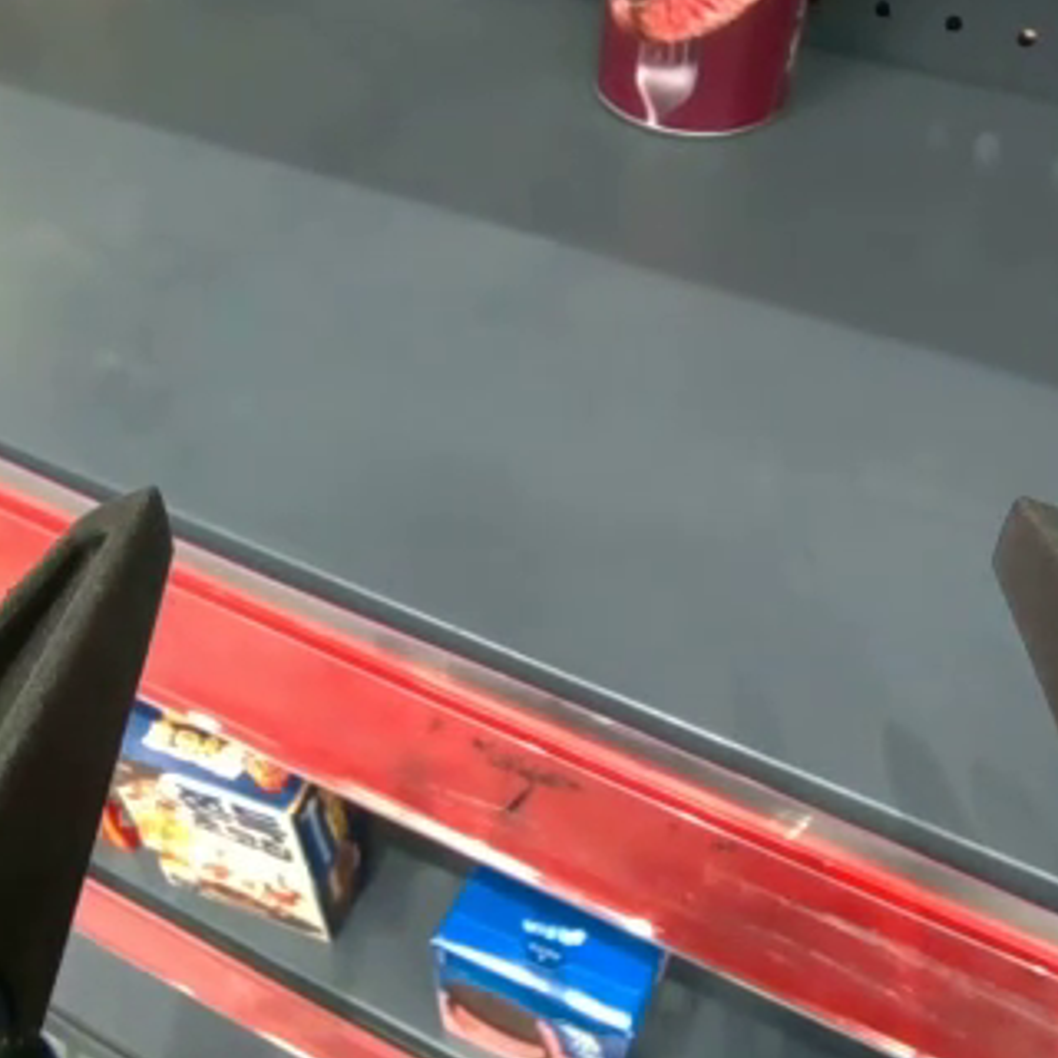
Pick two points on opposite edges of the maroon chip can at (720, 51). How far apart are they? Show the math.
Real size: about 6.3 cm
Edge pixels: (603, 51), (795, 51)
Size in pixels = 795 - 603 = 192 px
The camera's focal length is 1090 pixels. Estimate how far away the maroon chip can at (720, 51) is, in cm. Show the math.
Depth = focal length * real size / size in pixels = 1090 * 6.3 / 192 = 35.8 cm
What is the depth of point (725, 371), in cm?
29.4
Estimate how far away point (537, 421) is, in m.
0.28
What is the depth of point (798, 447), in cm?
27.7
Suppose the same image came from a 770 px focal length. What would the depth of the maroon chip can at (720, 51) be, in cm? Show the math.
Depth = focal length * real size / size in pixels = 770 * 6.3 / 192 = 25.3 cm
